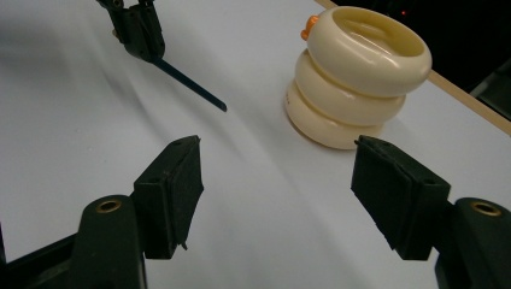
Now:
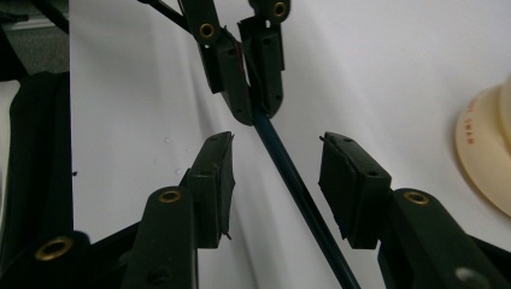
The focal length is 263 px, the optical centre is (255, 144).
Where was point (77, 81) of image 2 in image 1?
out of view
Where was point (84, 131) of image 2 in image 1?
out of view
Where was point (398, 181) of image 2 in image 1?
[253, 135]
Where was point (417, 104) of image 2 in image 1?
[264, 91]
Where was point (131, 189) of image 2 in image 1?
[49, 166]
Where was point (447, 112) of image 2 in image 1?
[283, 94]
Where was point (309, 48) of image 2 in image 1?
[186, 65]
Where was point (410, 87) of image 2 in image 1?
[258, 82]
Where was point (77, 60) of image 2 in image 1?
out of view
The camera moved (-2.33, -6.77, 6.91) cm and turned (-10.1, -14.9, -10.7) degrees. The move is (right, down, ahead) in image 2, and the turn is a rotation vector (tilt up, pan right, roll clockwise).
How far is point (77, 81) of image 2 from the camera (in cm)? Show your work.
Match in image 1: out of view, so can't triangulate
Depth by eye ≈ 17.4 cm
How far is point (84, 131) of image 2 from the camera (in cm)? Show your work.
Match in image 1: out of view, so can't triangulate
Depth by eye ≈ 15.8 cm
